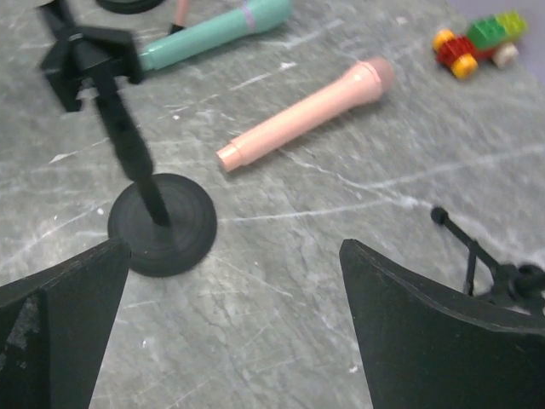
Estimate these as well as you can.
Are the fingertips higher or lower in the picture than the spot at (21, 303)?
The fingertips are higher in the picture.
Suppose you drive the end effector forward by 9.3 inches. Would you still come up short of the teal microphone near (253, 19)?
Yes.
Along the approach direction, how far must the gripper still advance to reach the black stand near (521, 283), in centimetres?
About 4.7 centimetres, forward only.
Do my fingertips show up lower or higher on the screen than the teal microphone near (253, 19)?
In the camera image, the fingertips appear lower than the teal microphone near (253, 19).
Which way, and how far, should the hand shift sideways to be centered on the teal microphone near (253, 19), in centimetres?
1.3 centimetres right, approximately.
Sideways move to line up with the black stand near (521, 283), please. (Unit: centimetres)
From here, 20.8 centimetres right.
